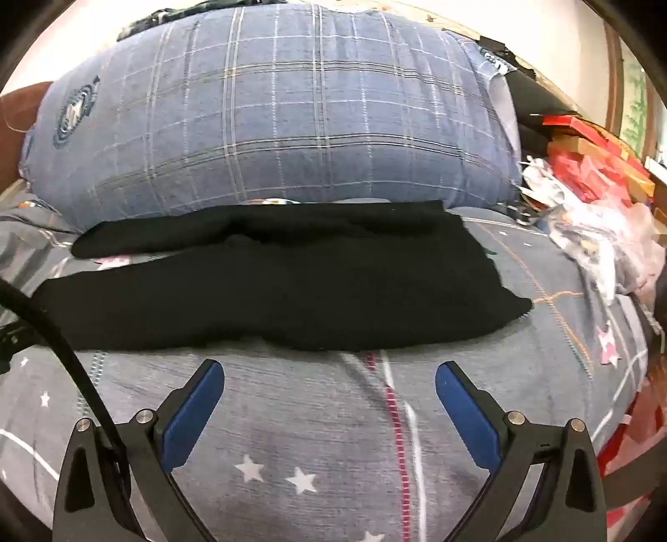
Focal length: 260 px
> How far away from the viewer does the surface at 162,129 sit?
32.1 centimetres
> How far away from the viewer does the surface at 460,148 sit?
42.7 centimetres
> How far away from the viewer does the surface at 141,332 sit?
17.8 centimetres
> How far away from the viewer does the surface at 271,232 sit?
26.5 centimetres
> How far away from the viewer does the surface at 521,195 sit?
48.9 centimetres
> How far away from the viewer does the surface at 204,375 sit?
8.9 centimetres
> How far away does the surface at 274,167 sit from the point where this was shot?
40.3 centimetres
